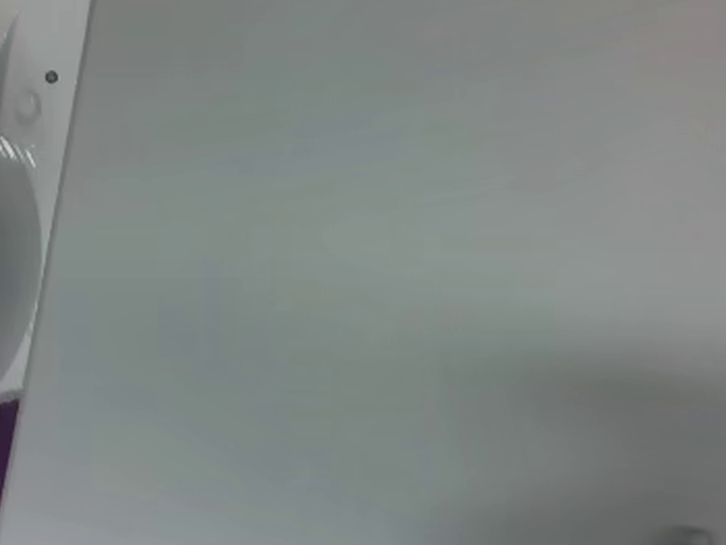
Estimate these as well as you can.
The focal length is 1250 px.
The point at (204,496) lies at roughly 20 cm from the camera.
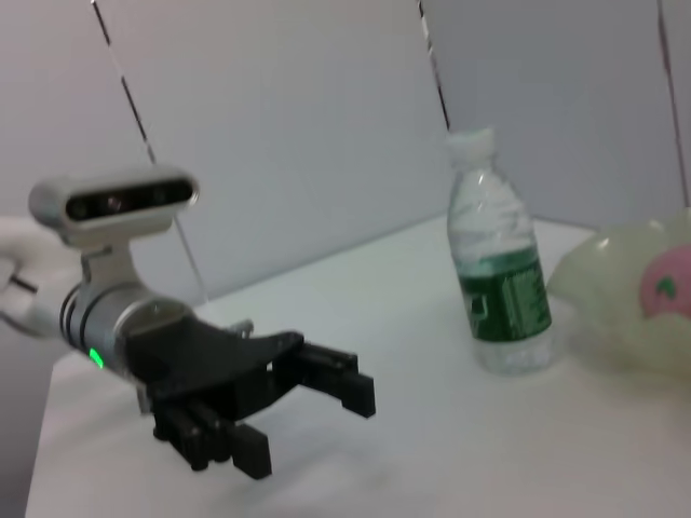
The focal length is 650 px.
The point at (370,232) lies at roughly 94 cm from the camera.
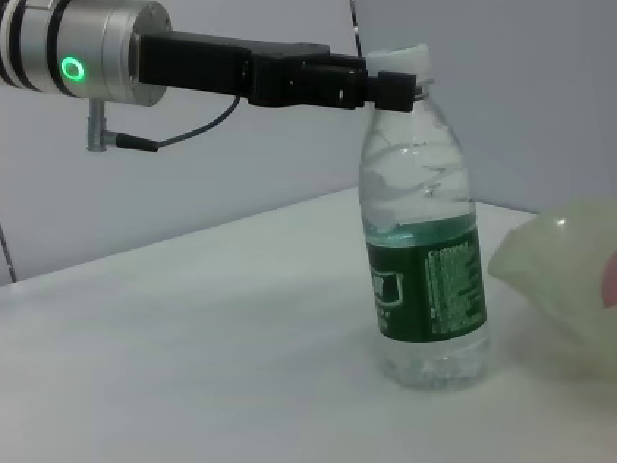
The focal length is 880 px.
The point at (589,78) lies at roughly 67 cm from the camera.
